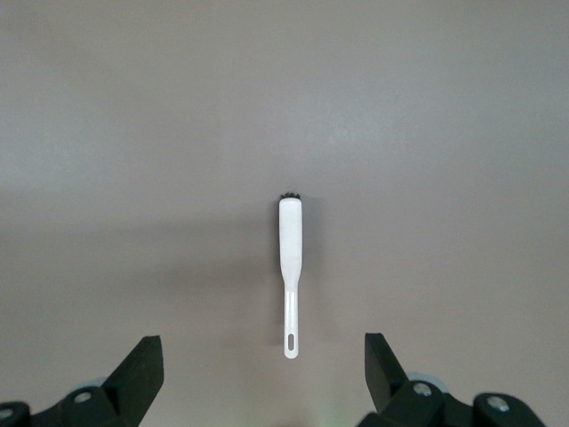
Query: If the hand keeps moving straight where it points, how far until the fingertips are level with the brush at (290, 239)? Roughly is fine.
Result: 435 mm
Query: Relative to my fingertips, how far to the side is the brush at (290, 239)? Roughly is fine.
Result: 21 mm to the right
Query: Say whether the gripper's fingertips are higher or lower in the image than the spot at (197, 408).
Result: higher
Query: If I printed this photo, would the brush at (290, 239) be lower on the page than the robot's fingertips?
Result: no
